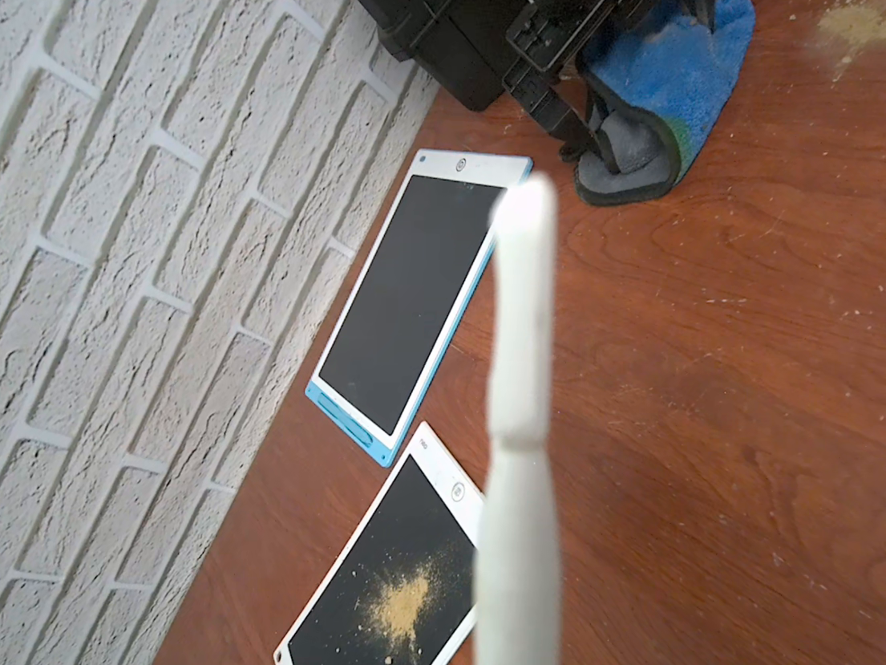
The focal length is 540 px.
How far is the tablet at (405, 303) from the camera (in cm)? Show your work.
Actual span ≈ 28.1 cm
Edge pixels: (346, 431), (476, 154)
Apparent span = √((476 − 346)² + (431 − 154)²) = 306 px
Depth = focal length × actual span ÷ apparent span = 540 × 28.1 ÷ 306 = 49.6 cm
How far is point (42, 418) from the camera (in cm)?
53.6
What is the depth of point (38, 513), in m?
0.566
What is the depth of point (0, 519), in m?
0.550
